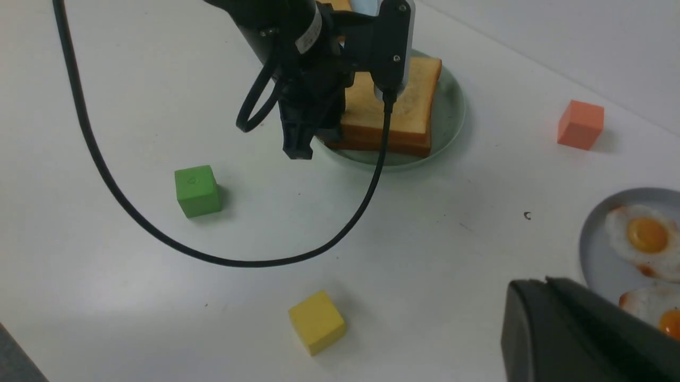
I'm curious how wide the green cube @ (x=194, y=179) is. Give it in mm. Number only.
38
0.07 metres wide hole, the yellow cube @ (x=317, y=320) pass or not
yes
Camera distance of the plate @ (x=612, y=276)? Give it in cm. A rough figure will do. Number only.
46
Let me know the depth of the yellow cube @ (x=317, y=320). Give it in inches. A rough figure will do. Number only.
16
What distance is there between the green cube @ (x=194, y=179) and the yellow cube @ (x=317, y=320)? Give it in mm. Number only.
184
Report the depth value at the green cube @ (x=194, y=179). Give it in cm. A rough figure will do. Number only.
47
